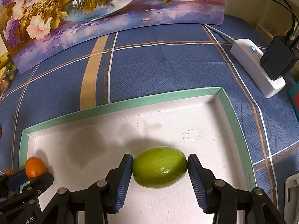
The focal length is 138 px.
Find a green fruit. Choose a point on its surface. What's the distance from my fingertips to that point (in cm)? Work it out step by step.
Where the fingertips would meet: at (160, 159), depth ≈ 12.9 cm
Green fruit: at (159, 167), depth ≈ 10.1 cm
Forward = object depth − fingertip depth = 10.1 − 12.9 = -2.8 cm
Right of the fingertips ≈ -0.1 cm
Down from the fingertips ≈ -0.2 cm
Straight-line distance = √(forward² + right² + down²) = √((-2.8)² + (-0.1)² + (-0.2)²) = 2.8 cm
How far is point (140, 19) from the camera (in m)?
0.227
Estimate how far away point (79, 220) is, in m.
0.116
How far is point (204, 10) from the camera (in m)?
0.217
